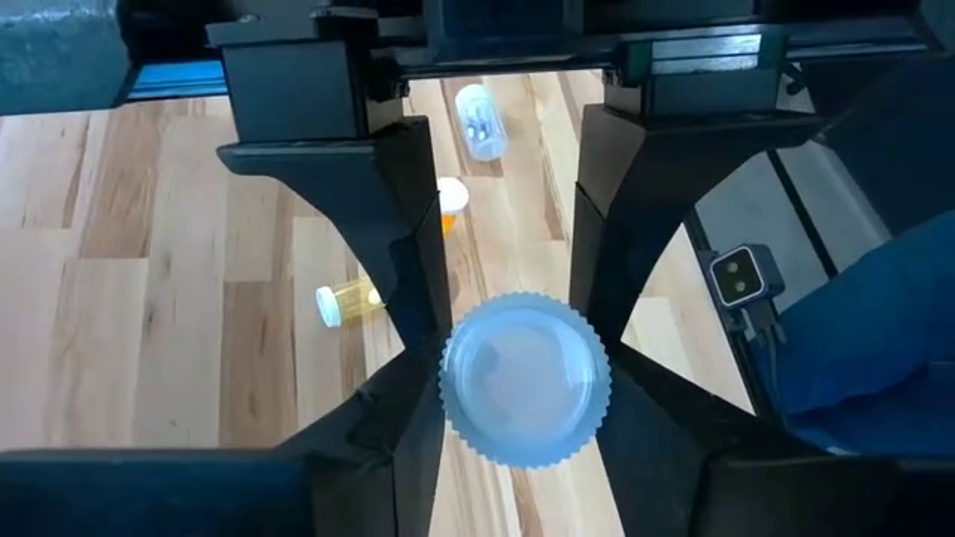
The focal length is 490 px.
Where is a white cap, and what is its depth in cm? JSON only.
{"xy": [330, 311], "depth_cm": 32.1}
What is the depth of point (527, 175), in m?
0.442
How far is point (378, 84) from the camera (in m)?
0.088
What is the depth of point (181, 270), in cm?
31.6
